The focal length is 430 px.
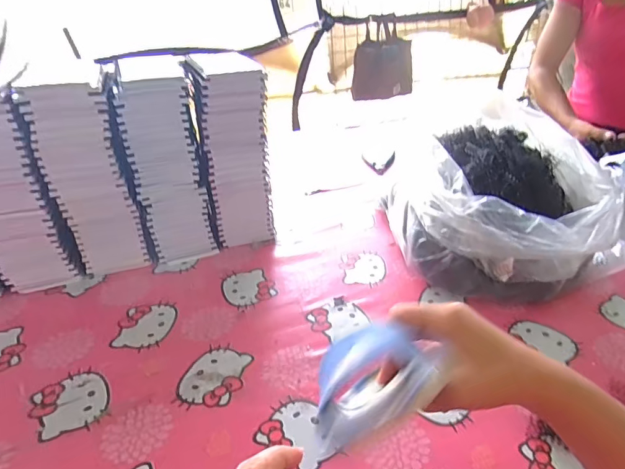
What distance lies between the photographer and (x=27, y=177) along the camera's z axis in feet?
1.94

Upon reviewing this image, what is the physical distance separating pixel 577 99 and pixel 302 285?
1.02 metres

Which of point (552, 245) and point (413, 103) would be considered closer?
point (552, 245)

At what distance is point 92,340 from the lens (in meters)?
0.58

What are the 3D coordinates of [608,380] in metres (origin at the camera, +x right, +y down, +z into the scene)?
(0.344, 0.169, 0.475)

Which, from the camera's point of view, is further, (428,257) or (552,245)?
(428,257)

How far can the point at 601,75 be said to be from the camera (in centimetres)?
109.0

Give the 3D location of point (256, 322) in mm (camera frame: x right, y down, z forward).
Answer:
(-75, 119, 596)

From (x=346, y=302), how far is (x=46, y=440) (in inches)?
14.61

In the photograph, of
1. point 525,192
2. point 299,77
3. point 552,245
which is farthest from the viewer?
point 299,77

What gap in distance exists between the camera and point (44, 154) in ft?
1.93

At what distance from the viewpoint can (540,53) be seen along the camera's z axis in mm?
1128

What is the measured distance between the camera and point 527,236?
52.0cm

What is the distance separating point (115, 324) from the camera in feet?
1.98

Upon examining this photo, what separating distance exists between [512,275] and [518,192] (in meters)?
0.11

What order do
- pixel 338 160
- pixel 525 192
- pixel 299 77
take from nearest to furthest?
pixel 525 192 < pixel 338 160 < pixel 299 77

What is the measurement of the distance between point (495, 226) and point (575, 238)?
9.8 cm

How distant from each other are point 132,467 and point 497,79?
2243 mm

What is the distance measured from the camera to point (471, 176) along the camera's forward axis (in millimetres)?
603

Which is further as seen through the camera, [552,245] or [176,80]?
[176,80]

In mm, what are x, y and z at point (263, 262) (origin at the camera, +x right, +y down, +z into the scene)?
(-78, 45, 710)

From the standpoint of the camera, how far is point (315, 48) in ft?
5.77

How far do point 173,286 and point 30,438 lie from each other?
0.25m
